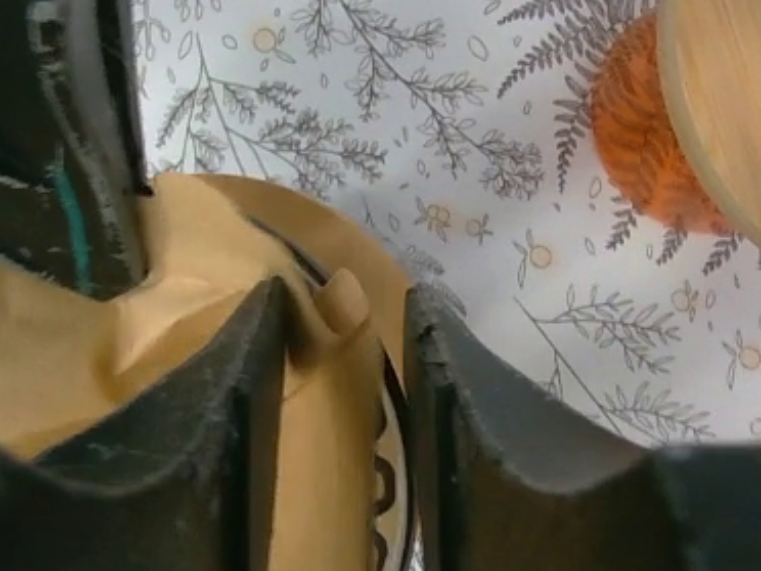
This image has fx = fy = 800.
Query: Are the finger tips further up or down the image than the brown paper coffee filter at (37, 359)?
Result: up
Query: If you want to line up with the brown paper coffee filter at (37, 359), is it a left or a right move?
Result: left
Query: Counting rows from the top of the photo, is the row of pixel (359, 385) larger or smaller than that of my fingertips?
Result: larger
